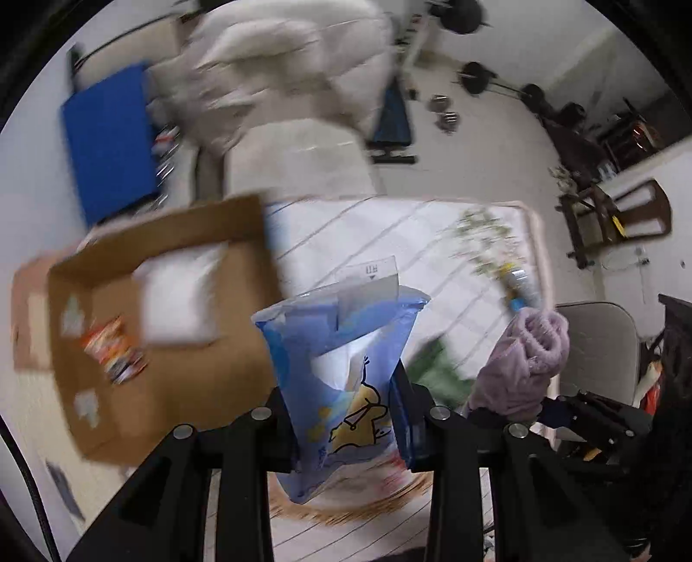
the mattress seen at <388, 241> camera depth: 36 cm.
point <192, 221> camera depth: 22 cm.
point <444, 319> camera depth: 37 cm.
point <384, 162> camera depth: 117 cm.
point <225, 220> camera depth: 25 cm.
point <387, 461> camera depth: 33 cm.
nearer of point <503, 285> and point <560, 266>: Point <503, 285>.
